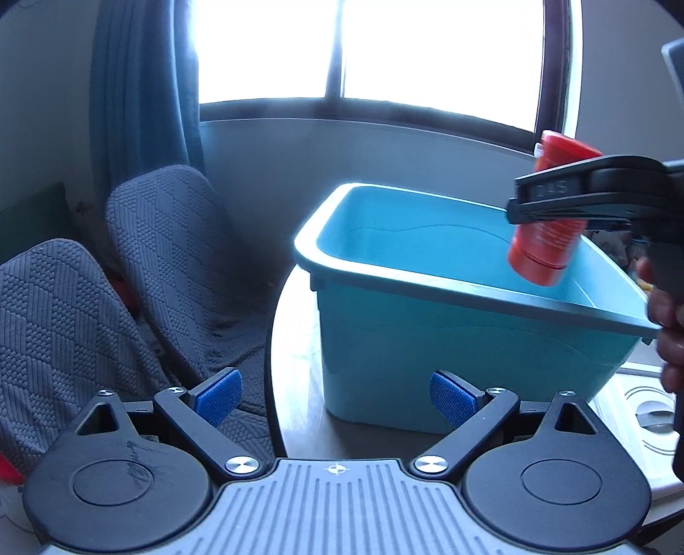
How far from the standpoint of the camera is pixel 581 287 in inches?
11.88

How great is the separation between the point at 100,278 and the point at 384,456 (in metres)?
0.570

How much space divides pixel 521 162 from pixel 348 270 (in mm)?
843

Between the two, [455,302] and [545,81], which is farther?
[545,81]

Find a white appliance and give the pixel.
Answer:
(641, 419)

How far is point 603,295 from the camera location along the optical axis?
256 mm

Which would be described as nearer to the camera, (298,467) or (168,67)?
(298,467)

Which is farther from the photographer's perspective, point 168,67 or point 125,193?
point 168,67

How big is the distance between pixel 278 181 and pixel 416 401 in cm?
83.3

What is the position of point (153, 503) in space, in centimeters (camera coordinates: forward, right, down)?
(4.4, -3.6, 4.0)

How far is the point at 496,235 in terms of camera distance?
13.86 inches

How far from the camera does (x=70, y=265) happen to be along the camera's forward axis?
419mm

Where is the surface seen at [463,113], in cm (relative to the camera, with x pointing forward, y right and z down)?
(83.6, 38.3, -57.0)

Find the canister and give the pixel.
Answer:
[547, 239]

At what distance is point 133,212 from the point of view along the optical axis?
1.881 ft

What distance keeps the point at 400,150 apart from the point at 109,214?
2.428 ft

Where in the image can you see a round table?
(295,384)

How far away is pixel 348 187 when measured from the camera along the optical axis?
1.132 feet

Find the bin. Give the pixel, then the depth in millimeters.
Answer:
(428, 342), 209 millimeters

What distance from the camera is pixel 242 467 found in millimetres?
61

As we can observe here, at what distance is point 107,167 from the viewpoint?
0.777 metres
